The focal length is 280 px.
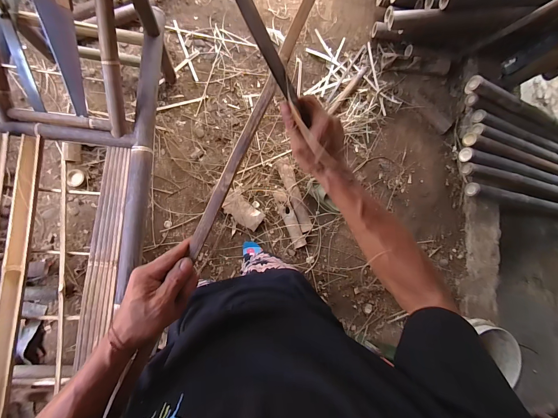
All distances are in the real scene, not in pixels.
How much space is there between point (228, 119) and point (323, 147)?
1.15 metres

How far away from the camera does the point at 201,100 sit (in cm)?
138.2

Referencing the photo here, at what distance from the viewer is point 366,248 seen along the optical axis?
40.3 cm

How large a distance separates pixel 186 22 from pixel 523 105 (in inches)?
71.85

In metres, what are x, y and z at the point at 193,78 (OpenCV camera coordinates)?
(-0.431, -0.658, 1.389)

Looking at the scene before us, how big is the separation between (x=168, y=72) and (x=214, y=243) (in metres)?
0.86

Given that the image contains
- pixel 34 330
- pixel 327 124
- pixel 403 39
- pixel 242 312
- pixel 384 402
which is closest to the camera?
pixel 384 402

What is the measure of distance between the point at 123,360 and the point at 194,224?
103.9 centimetres

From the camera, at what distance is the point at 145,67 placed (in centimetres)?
105.3

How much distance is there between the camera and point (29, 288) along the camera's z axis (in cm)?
113.8

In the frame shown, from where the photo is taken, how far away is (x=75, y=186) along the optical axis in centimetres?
124.6

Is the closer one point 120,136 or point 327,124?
point 327,124

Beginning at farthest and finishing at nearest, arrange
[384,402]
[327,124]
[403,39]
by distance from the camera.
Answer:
1. [403,39]
2. [327,124]
3. [384,402]

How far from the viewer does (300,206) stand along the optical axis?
1.39m

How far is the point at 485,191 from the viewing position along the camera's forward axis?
142.4cm

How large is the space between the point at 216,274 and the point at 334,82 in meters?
1.19

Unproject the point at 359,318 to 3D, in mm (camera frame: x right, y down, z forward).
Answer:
(417, 569, 1428)

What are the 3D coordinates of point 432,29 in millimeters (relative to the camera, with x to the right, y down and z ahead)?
(800, -941, 1440)

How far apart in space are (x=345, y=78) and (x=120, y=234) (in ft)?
4.38

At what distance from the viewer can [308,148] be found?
1.222 feet

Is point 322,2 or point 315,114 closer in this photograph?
point 315,114

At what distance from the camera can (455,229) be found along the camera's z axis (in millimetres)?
1546

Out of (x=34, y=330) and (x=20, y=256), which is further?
(x=34, y=330)
